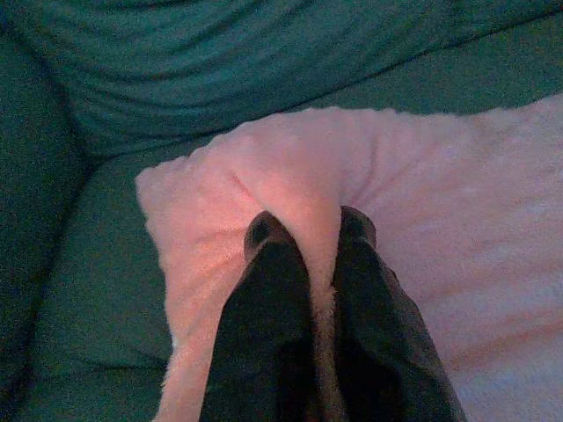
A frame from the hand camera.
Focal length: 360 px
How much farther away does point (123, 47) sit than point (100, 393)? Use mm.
approx. 151 mm
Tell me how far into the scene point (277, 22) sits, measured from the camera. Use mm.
approx. 387 mm
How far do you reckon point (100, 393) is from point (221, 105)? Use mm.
approx. 300 mm
